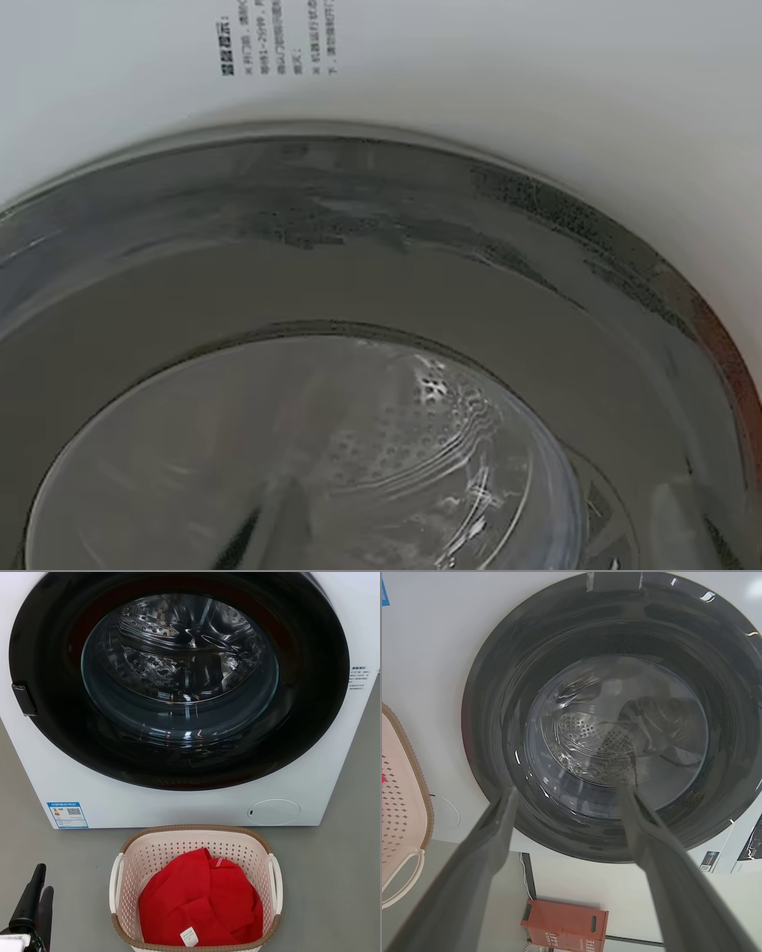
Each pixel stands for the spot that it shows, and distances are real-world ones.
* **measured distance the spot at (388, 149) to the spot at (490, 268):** 2.6 inches
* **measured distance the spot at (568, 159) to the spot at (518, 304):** 2.7 inches
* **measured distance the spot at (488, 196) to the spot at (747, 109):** 5.0 inches
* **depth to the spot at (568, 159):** 14.7 inches
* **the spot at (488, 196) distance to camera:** 13.4 inches
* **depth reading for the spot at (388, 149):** 13.0 inches
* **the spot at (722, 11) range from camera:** 13.9 inches
